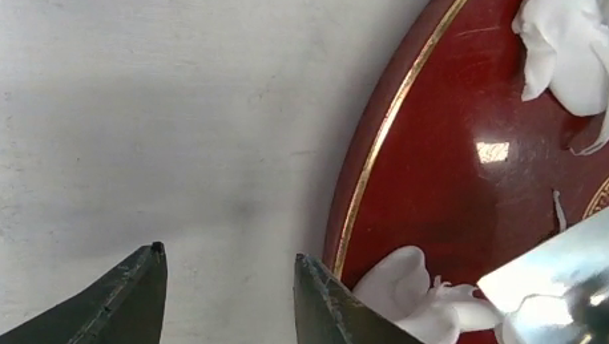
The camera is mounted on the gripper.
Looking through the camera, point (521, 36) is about 192 mm away.
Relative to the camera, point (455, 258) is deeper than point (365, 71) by 35 mm.
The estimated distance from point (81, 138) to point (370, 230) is 98 mm.
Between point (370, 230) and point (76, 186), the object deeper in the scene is point (370, 230).
